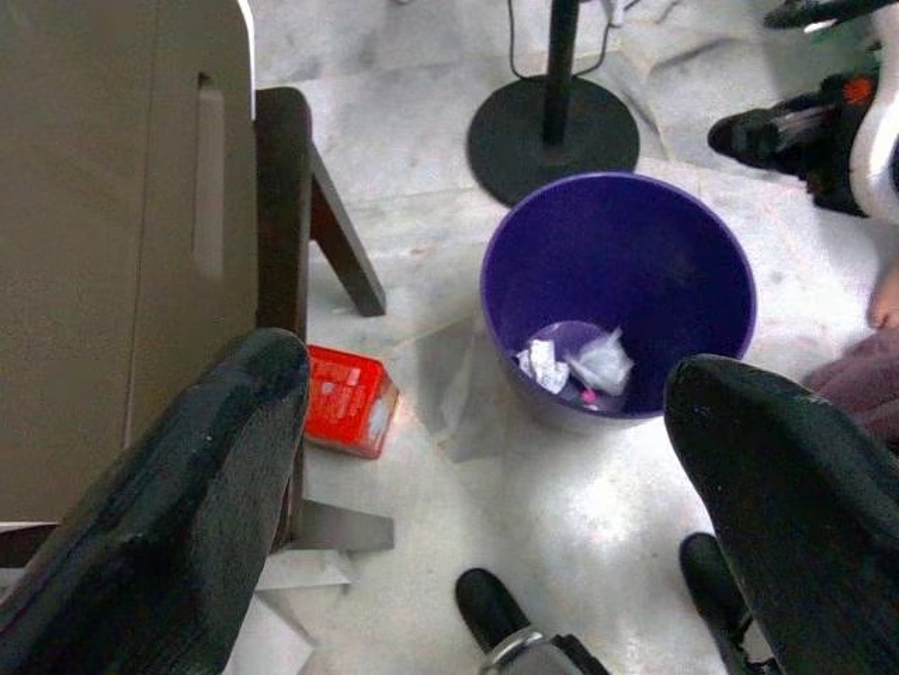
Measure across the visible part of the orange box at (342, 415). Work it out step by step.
Real size ≈ 11.9 cm
Edge pixels: (335, 449), (356, 355)
Size in the image = √((356 − 335)² + (449 − 355)²) = 96 px
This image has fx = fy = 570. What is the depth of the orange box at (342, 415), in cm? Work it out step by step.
Distance = focal length × real size ÷ size in the image = 570 × 11.9 ÷ 96 = 70.7 cm
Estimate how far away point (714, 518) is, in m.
0.089
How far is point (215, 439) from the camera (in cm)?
6.5
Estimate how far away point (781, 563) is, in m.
0.071
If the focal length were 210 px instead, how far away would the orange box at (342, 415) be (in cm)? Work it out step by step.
Distance = focal length × real size ÷ size in the image = 210 × 11.9 ÷ 96 = 26.0 cm
